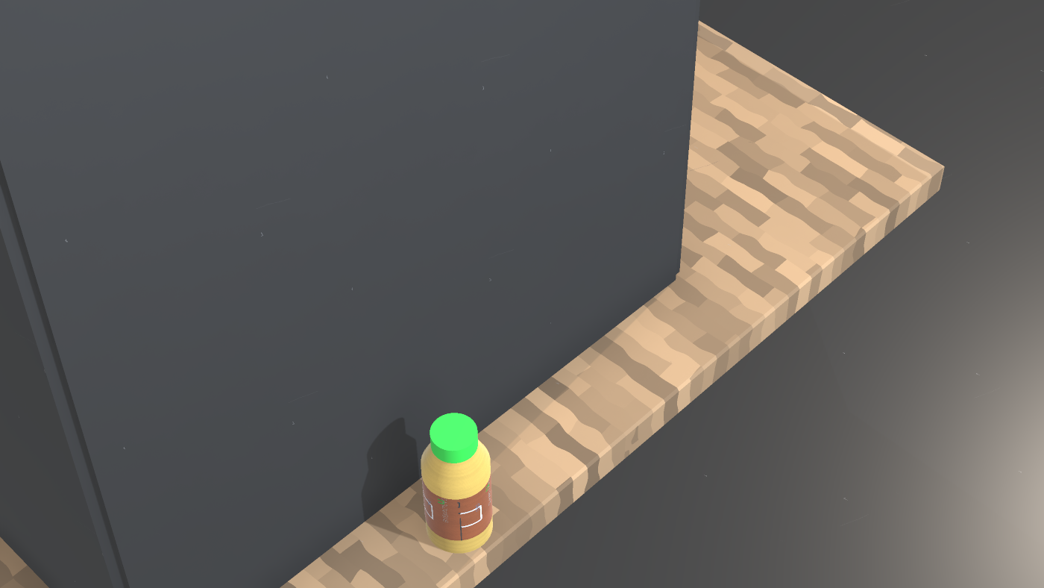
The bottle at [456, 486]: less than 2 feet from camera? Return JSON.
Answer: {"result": false}
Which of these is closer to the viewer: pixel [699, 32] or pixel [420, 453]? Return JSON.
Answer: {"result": "pixel [420, 453]"}
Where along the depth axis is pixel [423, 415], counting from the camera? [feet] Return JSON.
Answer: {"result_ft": 4.1}
